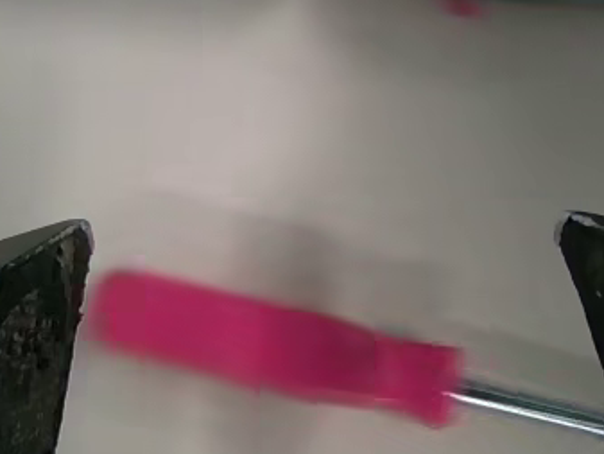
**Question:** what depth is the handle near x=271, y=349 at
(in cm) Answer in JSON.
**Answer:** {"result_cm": 16.0}

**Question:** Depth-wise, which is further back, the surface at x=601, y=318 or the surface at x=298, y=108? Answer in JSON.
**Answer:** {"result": "surface at x=298, y=108"}

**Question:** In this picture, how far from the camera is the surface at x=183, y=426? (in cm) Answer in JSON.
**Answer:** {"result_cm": 16.2}

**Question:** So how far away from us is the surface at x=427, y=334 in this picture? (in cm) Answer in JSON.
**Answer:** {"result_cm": 16.2}

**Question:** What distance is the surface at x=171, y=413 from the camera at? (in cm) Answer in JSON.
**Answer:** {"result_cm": 16.2}

